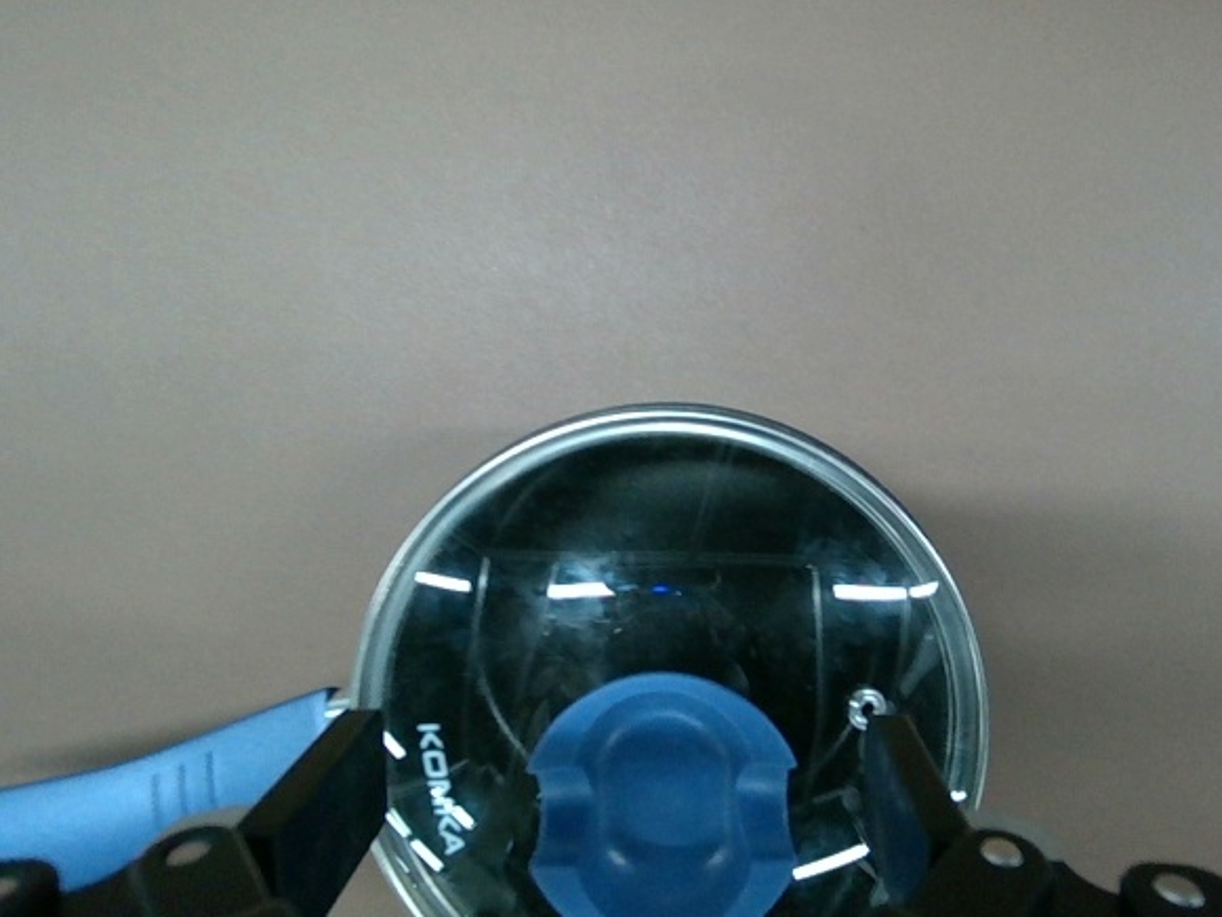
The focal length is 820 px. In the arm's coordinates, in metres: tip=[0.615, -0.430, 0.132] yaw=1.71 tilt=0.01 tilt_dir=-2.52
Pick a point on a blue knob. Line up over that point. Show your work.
Blue knob: at (661, 770)
Where the gripper would land: (631, 713)
Offset right in the picture ≈ 0.005 m
Offset up in the picture ≈ -0.014 m
Picture right, in the arm's axes = (cos(yaw), sin(yaw)) = (cos(1.71), sin(1.71)) = (-0.139, 0.990)
Picture up, in the arm's axes = (-sin(yaw), cos(yaw)) = (-0.990, -0.139)
Move = offset right × picture right + offset up × picture up = 0.005 × (-0.139, 0.990) + (-0.014) × (-0.990, -0.139) = (0.013, 0.007) m
New position = tip + move = (0.615, -0.430) + (0.013, 0.007) = (0.628, -0.423) m
Distance to move = √(0.013² + 0.007²) = 0.015 m
Already lined up (within 0.02 m)? 0.015 < 0.02, so yes
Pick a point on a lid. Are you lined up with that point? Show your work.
Lid: at (684, 539)
Where the gripper would land: (631, 713)
Offset right in the picture ≈ 0.012 m
Offset up in the picture ≈ 0.026 m
Picture right, in the arm's axes = (cos(yaw), sin(yaw)) = (cos(1.71), sin(1.71)) = (-0.139, 0.990)
Picture up, in the arm's axes = (-sin(yaw), cos(yaw)) = (-0.990, -0.139)
Move = offset right × picture right + offset up × picture up = 0.012 × (-0.139, 0.990) + 0.026 × (-0.990, -0.139) = (-0.027, 0.008) m
New position = tip + move = (0.615, -0.430) + (-0.027, 0.008) = (0.588, -0.422) m
Distance to move = √((-0.027)² + 0.008²) = 0.028 m
Lined up (within 0.02 m)? 0.028 ≥ 0.02, so no
